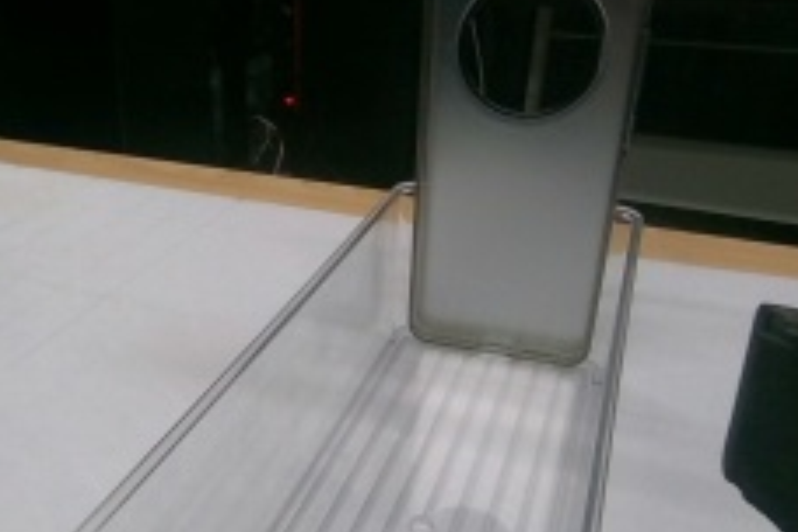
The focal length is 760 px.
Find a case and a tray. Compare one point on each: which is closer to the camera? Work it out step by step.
Case: at (519, 239), depth ≈ 32.2 cm
Tray: at (250, 362), depth ≈ 21.9 cm
Comparison: 21.9 < 32.2
Closer to the camera: tray
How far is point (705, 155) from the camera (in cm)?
160.2
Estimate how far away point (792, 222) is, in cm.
158.9
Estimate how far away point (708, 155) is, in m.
1.600
